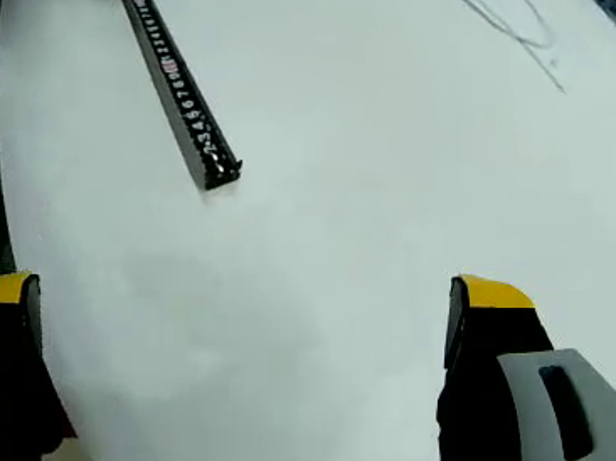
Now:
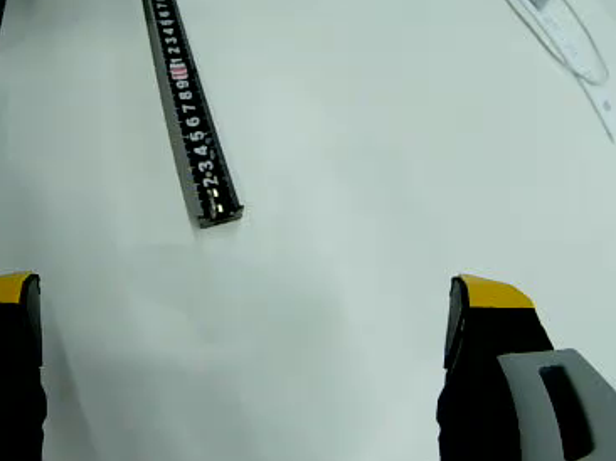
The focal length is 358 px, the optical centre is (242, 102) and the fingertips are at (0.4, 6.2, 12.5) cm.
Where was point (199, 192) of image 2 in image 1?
[202, 157]
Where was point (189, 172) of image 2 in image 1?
[190, 143]
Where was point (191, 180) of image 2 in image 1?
[193, 149]
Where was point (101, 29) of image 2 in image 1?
[93, 40]
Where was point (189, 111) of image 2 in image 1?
[183, 96]
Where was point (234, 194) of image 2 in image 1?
[232, 156]
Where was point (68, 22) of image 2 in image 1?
[62, 36]
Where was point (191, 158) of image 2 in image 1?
[190, 132]
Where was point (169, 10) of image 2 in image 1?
[153, 19]
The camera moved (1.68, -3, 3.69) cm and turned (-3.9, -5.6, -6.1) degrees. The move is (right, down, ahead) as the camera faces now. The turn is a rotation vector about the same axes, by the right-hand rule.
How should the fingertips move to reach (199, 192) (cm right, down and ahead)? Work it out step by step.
Match in image 1: (202, 157)
Lens distortion: small
Corrected for the turn = (202, 157) rotated by (3.9, 5.6, 6.1) degrees = (233, 129)
Shift in y = 129 - 192 = -63 px
Pixels from centre = 129 - 102 = 27 px
Depth = (focal length * move down - pixels from centre * move ahead) / shift = (358 * (-3) - 27 * 3.69) / (-63) = (-1074 - 99.63) / (-63) = -1173.63 / (-63) = 18.6 cm
Right of the camera = (x - centre x) * depth / focal length = (199 - 242) * 18.6 / 358 = -2.2 cm
Down from the camera = (y - centre y) * depth / focal length = (192 - 102) * 18.6 / 358 = 4.7 cm
From the fingertips = (right, down, depth) - fingertips = (-2.2, 4.7, 18.6) - (0.4, 6.2, 12.5) = (-2.6, -1.5, 6.1) cm
If I closed now, would that point be between the fingertips? no
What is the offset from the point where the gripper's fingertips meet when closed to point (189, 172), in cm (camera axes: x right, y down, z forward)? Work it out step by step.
Match in image 1: (190, 143)
Lens distortion: small
Corrected for the turn = (190, 143) rotated by (3.9, 5.6, 6.1) degrees = (223, 114)
Shift in y = 114 - 172 = -58 px
Pixels from centre = 114 - 102 = 12 px
Depth = (focal length * move down - pixels from centre * move ahead) / shift = (358 * (-3) - 12 * 3.69) / (-58) = (-1074 - 44.28) / (-58) = -1118.28 / (-58) = 19.3 cm
Right of the camera = (x - centre x) * depth / focal length = (189 - 242) * 19.3 / 358 = -2.9 cm
Down from the camera = (y - centre y) * depth / focal length = (172 - 102) * 19.3 / 358 = 3.8 cm
From the fingertips = (right, down, depth) - fingertips = (-2.9, 3.8, 19.3) - (0.4, 6.2, 12.5) = (-3.3, -2.4, 6.8) cm
If I closed now, would that point be between the fingertips? no
